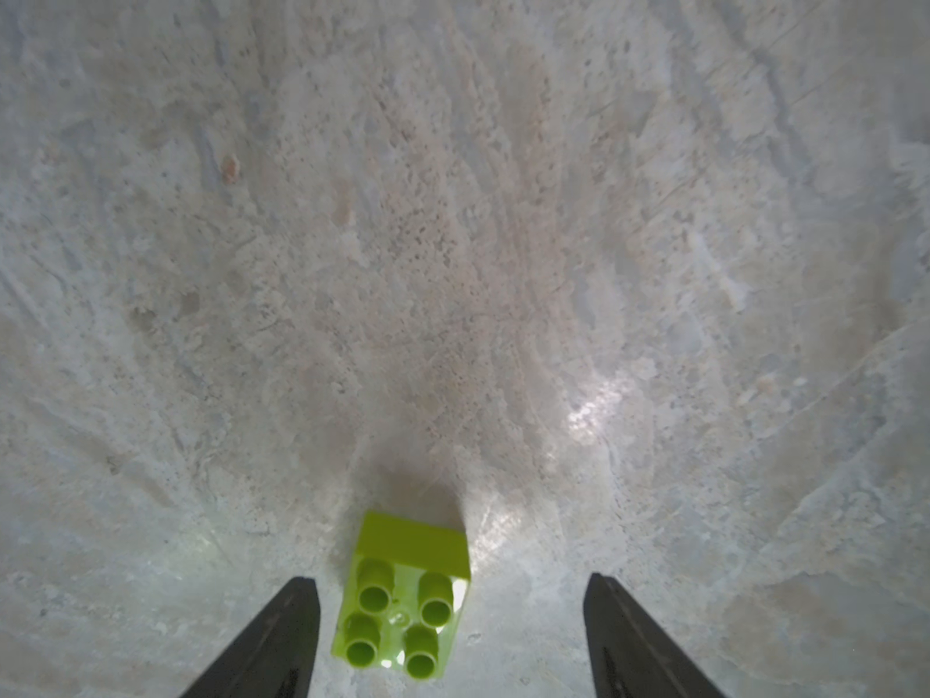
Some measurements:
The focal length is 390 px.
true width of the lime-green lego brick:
3 cm.
